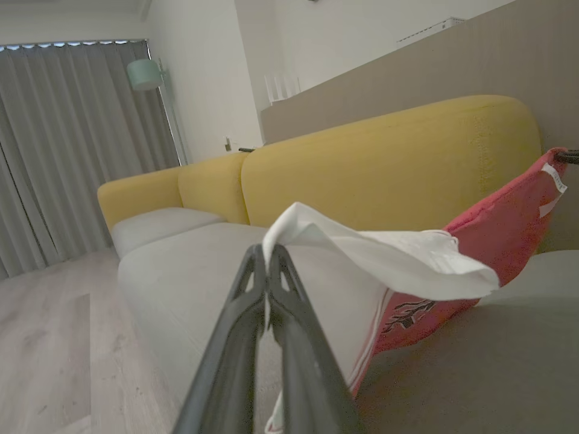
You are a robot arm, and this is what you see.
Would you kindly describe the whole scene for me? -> The photo shows a living area with a long sofa that has grey seats and yellow backrests, seen from behind a dark two-fingered gripper. A piece of white fabric is at the gripper's tips, and red fabric with a dark design lies on the sofa. In the background there are grey curtains, a lamp with a pale green shade, and a light wood-look floor.
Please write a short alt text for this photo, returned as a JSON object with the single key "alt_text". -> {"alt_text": "A dark gripper in front of a grey sofa with yellow backrests, with white and red fabric on the seat and grey curtains in the background."}
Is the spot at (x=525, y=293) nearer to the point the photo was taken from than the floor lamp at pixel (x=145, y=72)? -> Yep
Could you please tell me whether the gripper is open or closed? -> Closed, or nearly so
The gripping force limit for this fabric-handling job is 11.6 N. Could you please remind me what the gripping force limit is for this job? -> The gripping force limit for this job is 11.6 N.
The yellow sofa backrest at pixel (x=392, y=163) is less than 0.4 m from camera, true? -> Nope
